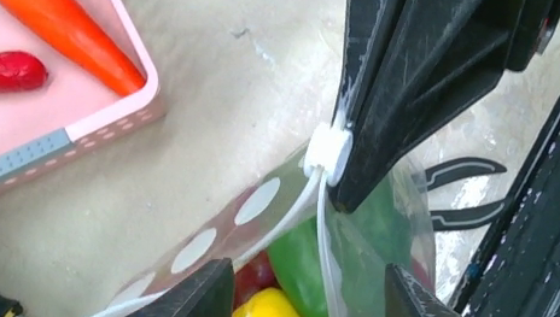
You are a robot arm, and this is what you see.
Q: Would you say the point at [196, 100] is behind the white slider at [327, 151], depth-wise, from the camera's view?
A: yes
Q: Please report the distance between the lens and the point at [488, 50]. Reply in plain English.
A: From the lens, the point at [488, 50] is about 16.3 cm away.
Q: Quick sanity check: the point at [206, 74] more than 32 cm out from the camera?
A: yes
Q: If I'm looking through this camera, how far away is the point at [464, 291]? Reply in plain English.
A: The range from the camera to the point at [464, 291] is 40.1 cm.
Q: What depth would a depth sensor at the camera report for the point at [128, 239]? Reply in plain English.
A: The point at [128, 239] is at a depth of 40.3 cm.
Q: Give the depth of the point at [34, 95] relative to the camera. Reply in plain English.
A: Judging by eye, the point at [34, 95] is 41.7 cm from the camera.
